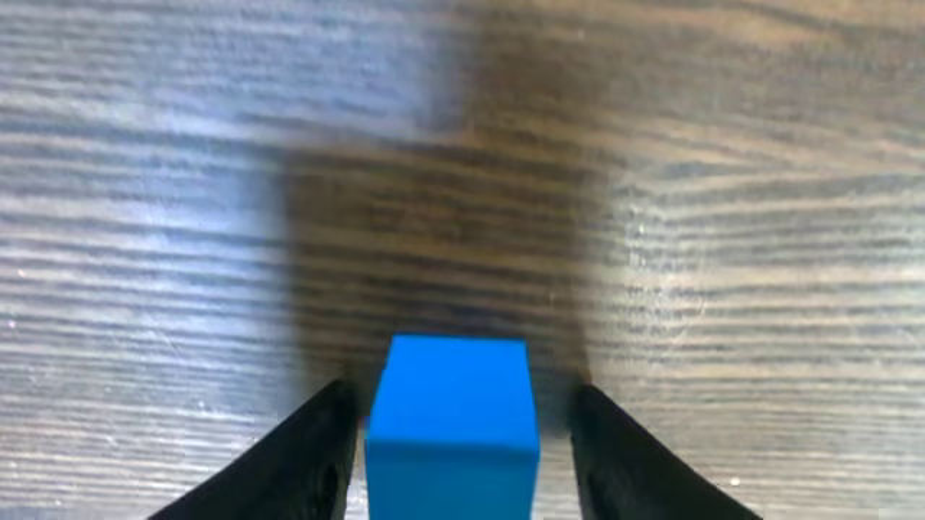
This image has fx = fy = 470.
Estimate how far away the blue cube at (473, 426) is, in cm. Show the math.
True span ≈ 2.6 cm
Endpoints: (367, 426), (538, 426)
Span in the image = 538 − 367 = 171 px
Distance = focal length × true span ÷ span in the image = 470 × 2.6 ÷ 171 = 7.1 cm
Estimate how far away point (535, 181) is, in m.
0.08
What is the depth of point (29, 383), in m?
0.10
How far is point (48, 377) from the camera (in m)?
0.10
